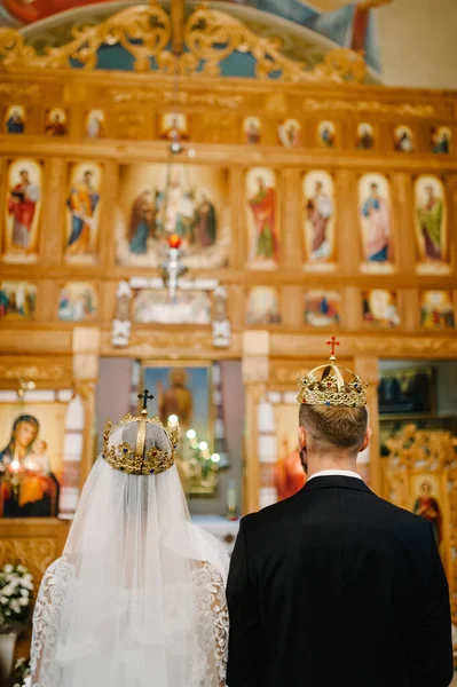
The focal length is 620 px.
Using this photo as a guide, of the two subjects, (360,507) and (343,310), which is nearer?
(360,507)

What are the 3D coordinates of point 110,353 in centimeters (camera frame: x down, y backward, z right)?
(13, -816, -157)

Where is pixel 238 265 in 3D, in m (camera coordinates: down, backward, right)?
(-1.09, -8.55, 0.14)

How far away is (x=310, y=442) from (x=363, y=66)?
28.2ft

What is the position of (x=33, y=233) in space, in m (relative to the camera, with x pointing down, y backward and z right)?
(-1.54, -8.55, -2.71)

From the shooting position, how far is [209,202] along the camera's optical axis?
8812 mm

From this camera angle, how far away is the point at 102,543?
2.70 metres

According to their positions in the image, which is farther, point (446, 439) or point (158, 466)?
point (446, 439)

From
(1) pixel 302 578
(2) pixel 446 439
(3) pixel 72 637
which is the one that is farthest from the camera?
(2) pixel 446 439

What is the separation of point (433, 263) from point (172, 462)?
7.03 metres

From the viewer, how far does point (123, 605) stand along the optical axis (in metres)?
2.59

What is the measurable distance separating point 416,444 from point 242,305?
9.74 feet

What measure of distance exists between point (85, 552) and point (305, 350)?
5939 mm

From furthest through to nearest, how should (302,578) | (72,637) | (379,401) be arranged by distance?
(379,401) > (72,637) > (302,578)

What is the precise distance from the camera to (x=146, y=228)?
8664 mm

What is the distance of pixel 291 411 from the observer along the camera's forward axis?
8.23 metres

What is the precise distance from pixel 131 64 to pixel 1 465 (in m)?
6.02

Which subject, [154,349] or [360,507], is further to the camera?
[154,349]

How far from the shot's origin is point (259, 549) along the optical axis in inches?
82.4

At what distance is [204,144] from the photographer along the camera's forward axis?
8859 mm

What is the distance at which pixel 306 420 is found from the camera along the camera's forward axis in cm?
222

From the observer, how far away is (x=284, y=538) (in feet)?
6.80

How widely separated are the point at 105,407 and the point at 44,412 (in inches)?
54.2
